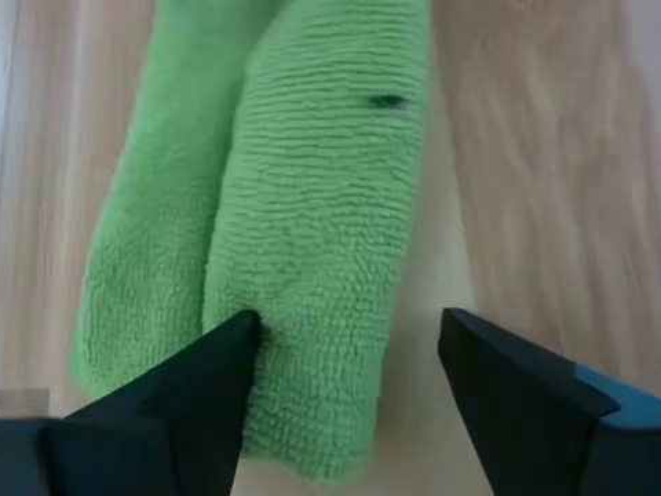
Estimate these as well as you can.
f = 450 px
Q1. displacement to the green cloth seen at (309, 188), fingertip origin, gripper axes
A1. Left: 9mm, then up: 34mm, then forward: 7mm.

